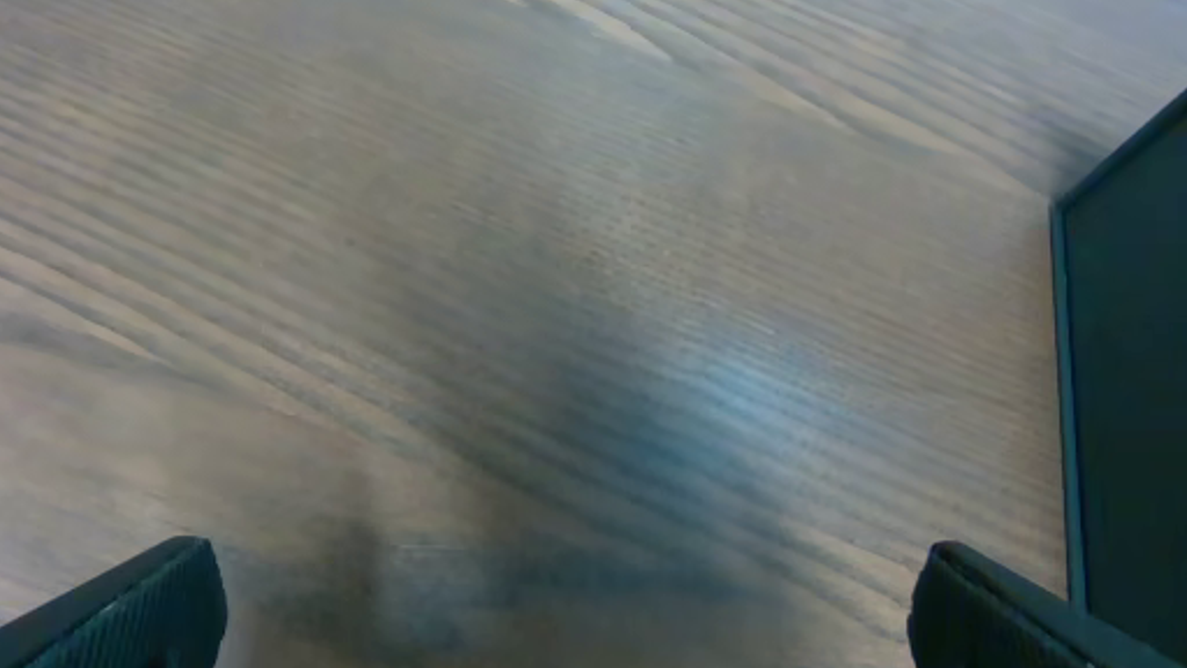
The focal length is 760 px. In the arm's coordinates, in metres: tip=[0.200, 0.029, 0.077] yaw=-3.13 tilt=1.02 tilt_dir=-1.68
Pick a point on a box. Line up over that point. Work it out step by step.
Box: pixel (1183, 383)
Where the gripper would land: (479, 666)
Offset right in the image ≈ 0.174 m
Offset up in the image ≈ 0.067 m
Image right, in the arm's axes = (cos(yaw), sin(yaw)) = (cos(-3.13), sin(-3.13)) = (-1.000, -0.012)
Image up, in the arm's axes = (-sin(yaw), cos(yaw)) = (0.012, -1.000)
Move = offset right × image right + offset up × image up = 0.174 × (-1.000, -0.012) + 0.067 × (0.012, -1.000) = (-0.173, -0.069) m
Target = tip + move = (0.200, 0.029) + (-0.173, -0.069) = (0.027, -0.040) m
Length of the move = √((-0.173)² + (-0.069)²) = 0.186 m
Lined up before the move (within 0.02 m)? 0.186 ≥ 0.02, so no
